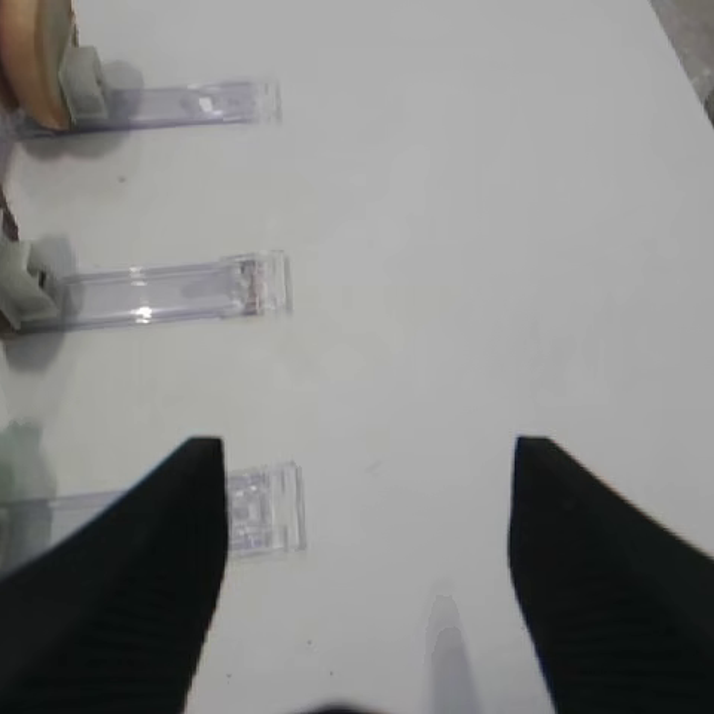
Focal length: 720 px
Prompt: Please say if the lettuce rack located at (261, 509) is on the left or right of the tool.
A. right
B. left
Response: B

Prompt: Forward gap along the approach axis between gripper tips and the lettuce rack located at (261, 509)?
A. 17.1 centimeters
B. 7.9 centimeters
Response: A

